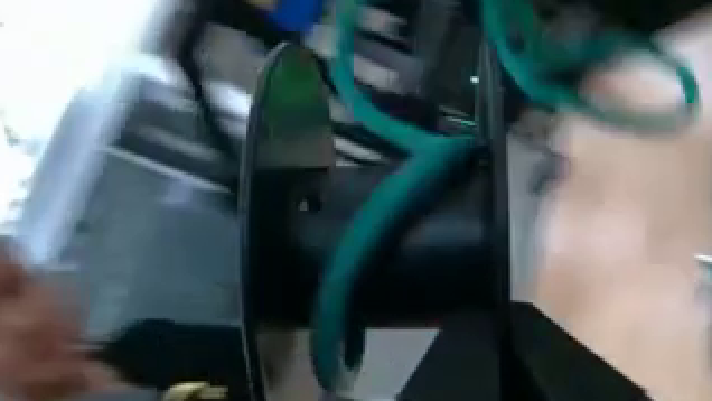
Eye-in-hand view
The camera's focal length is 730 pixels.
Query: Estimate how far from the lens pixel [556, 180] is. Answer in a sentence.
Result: Pixel [556, 180] is at a depth of 0.701 meters.
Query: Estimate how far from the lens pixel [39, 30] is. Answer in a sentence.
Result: Pixel [39, 30] is at a depth of 4.062 meters.
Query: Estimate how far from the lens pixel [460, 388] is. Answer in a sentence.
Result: Pixel [460, 388] is at a depth of 0.073 meters.
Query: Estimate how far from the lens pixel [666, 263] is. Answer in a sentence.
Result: Pixel [666, 263] is at a depth of 0.484 meters.
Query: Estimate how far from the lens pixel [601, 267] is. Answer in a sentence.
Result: Pixel [601, 267] is at a depth of 0.561 meters.
